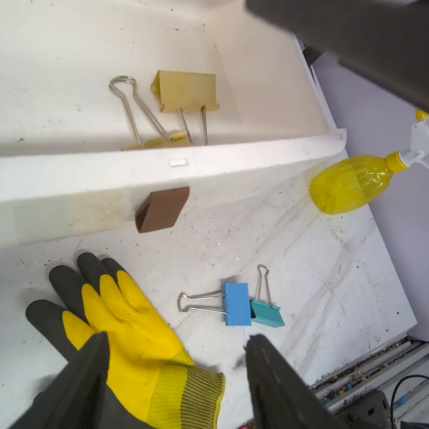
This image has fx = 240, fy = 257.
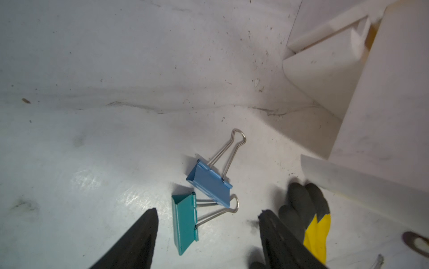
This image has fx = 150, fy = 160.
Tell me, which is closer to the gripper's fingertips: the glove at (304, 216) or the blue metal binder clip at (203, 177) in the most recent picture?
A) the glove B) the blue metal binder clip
B

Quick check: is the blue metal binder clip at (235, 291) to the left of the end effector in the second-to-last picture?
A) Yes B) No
B

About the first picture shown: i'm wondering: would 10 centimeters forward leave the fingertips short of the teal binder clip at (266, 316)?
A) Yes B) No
A

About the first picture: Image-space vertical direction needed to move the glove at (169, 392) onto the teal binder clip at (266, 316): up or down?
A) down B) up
B

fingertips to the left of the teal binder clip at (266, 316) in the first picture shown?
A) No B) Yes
B

